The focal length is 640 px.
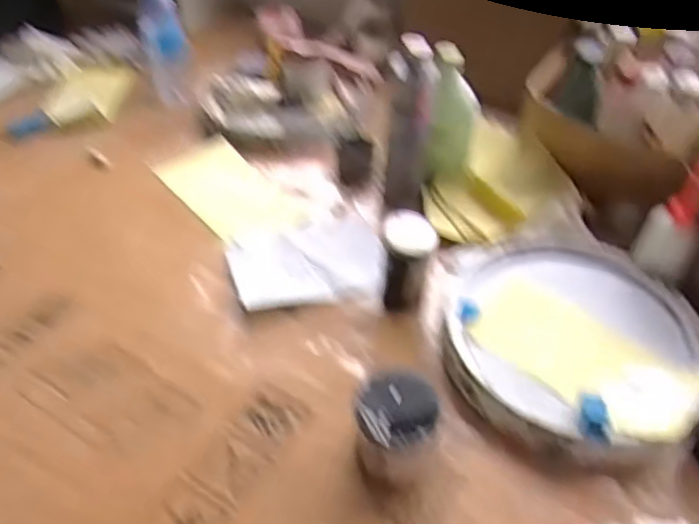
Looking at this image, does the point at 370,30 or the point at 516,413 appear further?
the point at 370,30

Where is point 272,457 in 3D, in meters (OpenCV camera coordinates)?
(-0.078, 0.199, 0.648)

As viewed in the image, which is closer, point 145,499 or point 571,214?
point 145,499

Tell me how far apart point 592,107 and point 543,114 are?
92 mm

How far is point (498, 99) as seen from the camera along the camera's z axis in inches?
54.11

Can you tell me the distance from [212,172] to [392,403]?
53.8 centimetres

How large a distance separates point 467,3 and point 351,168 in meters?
0.536

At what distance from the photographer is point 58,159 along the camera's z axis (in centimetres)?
100.3

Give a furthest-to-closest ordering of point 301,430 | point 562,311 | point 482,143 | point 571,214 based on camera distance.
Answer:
point 482,143
point 571,214
point 562,311
point 301,430

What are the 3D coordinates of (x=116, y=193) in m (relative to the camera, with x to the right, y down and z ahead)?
(-0.344, -0.101, 0.942)

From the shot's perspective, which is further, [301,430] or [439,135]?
[439,135]

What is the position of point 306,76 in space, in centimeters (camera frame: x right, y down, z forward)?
(-7.8, -33.8, 116.0)

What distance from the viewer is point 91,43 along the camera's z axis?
1.341 meters

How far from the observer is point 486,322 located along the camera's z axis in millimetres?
761

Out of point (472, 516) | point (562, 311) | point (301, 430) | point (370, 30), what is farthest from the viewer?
point (370, 30)

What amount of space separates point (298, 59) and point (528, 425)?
2.568 ft

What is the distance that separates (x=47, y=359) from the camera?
0.731 metres

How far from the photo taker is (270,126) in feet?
3.575

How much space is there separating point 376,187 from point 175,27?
1.607 feet

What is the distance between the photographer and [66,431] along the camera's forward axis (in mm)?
664

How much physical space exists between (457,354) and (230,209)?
15.73 inches

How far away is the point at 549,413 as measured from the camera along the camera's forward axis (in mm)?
657

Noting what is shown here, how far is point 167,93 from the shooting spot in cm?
118.5
